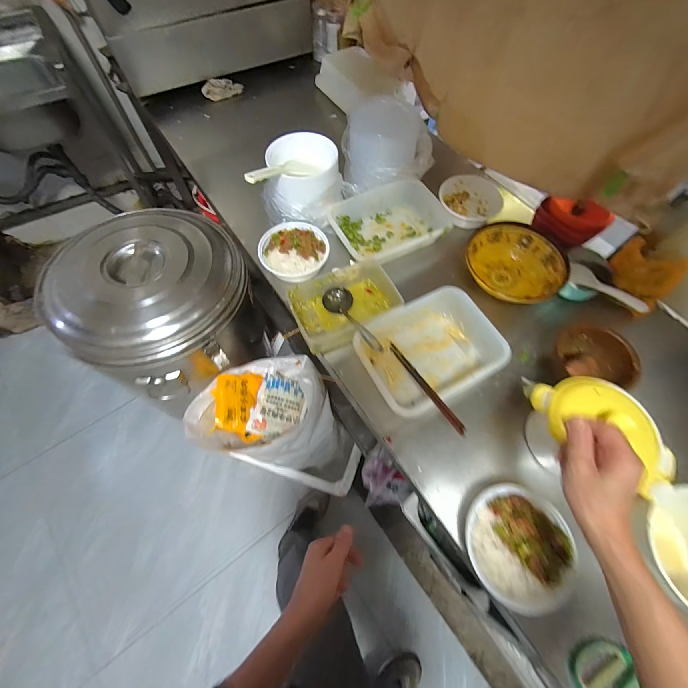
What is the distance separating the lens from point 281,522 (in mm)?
1203

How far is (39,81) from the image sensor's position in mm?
1212

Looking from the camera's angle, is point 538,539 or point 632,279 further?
point 632,279

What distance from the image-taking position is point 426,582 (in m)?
1.150

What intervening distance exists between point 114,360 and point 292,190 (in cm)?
53.4

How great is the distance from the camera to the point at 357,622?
1.055 metres

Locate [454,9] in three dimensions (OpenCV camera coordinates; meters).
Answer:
(0.272, -0.827, 0.773)

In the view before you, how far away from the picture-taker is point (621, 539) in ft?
1.042

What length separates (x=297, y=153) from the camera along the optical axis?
2.446 feet

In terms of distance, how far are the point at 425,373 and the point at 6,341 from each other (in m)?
2.067

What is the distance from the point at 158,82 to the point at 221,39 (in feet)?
0.873

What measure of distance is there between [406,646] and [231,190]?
1.851 m

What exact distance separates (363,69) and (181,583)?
6.364 ft

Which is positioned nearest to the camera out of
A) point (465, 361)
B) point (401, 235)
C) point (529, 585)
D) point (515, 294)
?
point (529, 585)

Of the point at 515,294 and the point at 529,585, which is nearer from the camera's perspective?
the point at 529,585

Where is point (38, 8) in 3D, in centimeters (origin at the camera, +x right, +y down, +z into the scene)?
(-113.9, -125.1, 116.7)

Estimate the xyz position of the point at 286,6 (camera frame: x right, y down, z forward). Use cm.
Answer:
(-20.3, -118.5, 109.9)

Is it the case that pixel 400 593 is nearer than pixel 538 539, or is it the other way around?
pixel 538 539

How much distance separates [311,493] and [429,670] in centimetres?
67.4

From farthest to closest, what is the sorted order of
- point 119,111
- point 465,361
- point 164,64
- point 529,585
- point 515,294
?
point 119,111 → point 164,64 → point 515,294 → point 465,361 → point 529,585

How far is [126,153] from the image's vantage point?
5.244 ft

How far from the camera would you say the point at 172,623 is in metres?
1.096

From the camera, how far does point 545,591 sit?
0.480m
